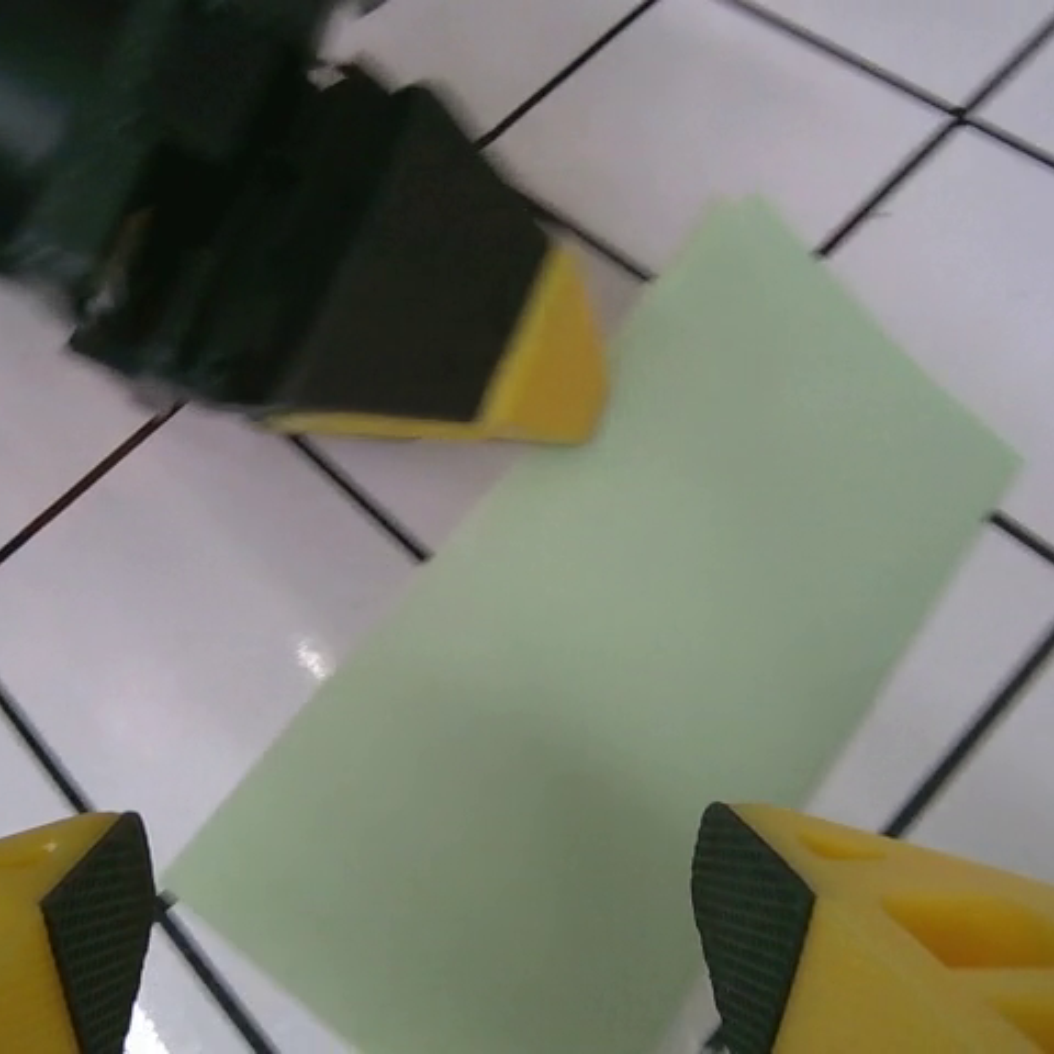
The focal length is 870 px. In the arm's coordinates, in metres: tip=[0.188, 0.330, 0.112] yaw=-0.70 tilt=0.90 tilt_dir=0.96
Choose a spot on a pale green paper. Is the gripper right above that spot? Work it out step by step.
Pale green paper: at (675, 609)
Going straight down, the gripper lands at: (477, 893)
Error right in the picture ≈ 0.048 m
Error up in the picture ≈ 0.059 m
Picture right, in the arm's axes = (cos(yaw), sin(yaw)) = (cos(-0.70), sin(-0.70)) = (0.765, -0.644)
Picture up, in the arm's axes = (-sin(yaw), cos(yaw)) = (0.644, 0.765)
Move = error right × picture right + error up × picture up = 0.048 × (0.765, -0.644) + 0.059 × (0.644, 0.765) = (0.075, 0.014) m
Goal = tip + move = (0.188, 0.330) + (0.075, 0.014) = (0.263, 0.344) m
Distance to move = √(0.075² + 0.014²) = 0.076 m
Lined up (within 0.02 m)? 0.076 ≥ 0.02, so no
